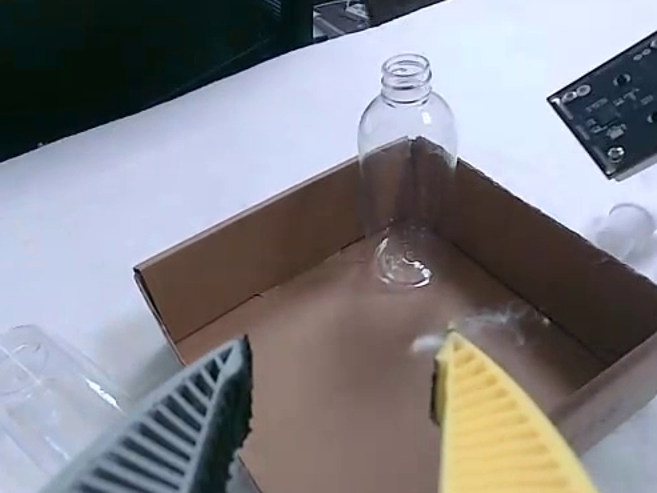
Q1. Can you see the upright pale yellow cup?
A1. No

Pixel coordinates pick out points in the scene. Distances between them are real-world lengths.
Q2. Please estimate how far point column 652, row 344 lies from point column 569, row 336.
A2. 6.5 centimeters

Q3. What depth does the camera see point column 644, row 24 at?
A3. 48.6 centimeters

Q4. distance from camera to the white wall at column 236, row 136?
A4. Not in the image

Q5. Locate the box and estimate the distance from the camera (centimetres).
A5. column 556, row 257, 26.7 centimeters

